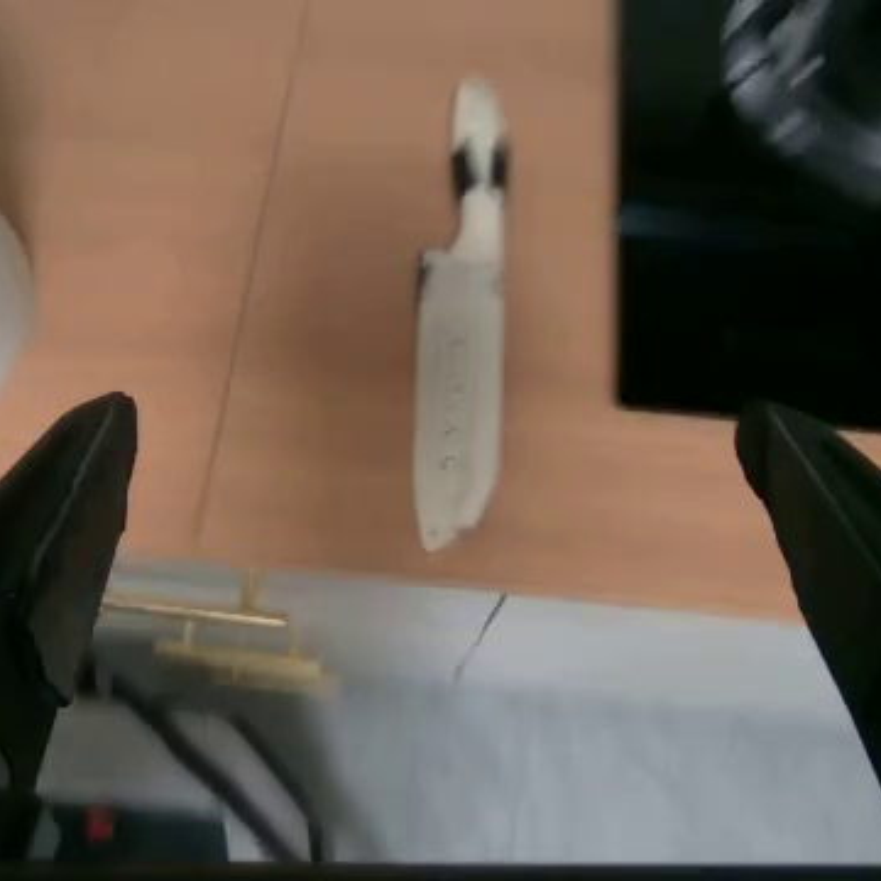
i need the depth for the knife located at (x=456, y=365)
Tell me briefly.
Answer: Roughly 0.395 m.
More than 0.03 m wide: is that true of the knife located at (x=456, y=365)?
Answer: yep
